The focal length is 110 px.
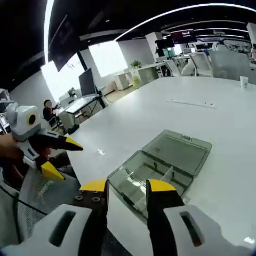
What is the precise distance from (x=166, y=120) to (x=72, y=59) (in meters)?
4.420

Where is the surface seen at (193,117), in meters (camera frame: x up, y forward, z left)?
(0.045, 0.397, -0.266)

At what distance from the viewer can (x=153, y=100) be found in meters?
0.680

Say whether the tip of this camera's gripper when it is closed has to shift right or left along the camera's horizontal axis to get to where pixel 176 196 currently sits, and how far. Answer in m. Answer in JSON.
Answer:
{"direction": "right", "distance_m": 0.032}

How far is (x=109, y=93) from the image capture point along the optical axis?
4714mm

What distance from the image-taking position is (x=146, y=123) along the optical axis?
0.481 m

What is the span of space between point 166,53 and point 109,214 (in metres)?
4.245

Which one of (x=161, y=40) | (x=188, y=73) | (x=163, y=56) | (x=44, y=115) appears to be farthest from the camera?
(x=163, y=56)

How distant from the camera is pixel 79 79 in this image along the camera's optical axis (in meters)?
1.006

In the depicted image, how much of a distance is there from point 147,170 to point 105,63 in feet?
16.320

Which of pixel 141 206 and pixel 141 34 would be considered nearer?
pixel 141 206

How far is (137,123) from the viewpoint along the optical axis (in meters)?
0.502

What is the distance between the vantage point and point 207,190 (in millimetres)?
169

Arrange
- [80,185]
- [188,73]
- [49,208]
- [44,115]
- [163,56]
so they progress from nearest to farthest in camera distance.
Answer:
[49,208], [80,185], [188,73], [44,115], [163,56]

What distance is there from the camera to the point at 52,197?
19.7 centimetres

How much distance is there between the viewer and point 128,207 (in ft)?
0.686

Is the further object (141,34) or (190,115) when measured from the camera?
(141,34)

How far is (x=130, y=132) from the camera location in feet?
1.520

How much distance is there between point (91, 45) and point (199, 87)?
485.0 centimetres

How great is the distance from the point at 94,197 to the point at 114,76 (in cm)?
491.2

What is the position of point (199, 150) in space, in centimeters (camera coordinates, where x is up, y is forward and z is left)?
(-5.8, 24.4, -18.4)

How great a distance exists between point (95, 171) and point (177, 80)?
0.988 meters

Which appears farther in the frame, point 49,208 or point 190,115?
point 190,115

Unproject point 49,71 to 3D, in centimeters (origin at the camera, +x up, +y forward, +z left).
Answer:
(210.4, 297.2, 285.1)

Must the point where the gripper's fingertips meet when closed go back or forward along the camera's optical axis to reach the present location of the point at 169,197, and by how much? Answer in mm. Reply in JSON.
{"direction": "back", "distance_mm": 55}

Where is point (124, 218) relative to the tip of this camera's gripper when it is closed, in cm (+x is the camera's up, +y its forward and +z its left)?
(-14.0, 5.9, 1.2)

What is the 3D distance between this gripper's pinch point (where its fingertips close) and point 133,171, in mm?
177
